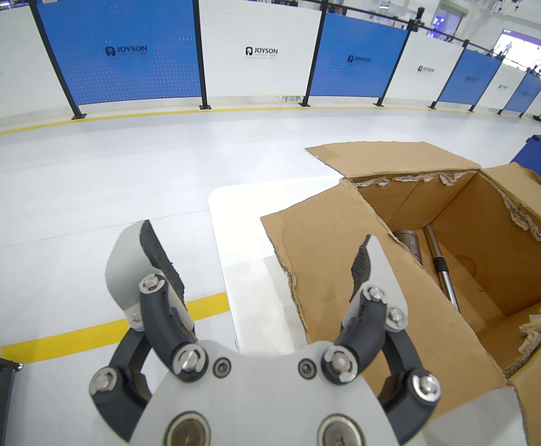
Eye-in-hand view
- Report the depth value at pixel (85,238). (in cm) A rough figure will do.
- 112 cm
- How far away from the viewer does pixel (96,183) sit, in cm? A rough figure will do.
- 141 cm
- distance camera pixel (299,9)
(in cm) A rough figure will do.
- 211 cm
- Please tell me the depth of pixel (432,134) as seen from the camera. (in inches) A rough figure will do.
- 112 in
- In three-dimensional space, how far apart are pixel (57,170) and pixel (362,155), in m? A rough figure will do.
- 2.11 m
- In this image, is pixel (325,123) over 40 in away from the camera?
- yes
